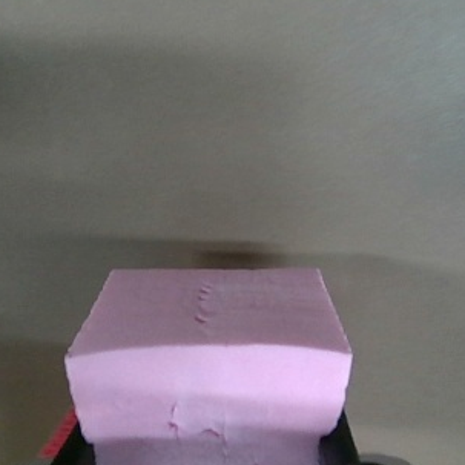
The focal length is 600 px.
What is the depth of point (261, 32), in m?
0.203
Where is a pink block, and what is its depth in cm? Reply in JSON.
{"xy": [207, 373], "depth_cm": 12.8}
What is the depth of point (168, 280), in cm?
16.5
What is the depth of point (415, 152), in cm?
20.8
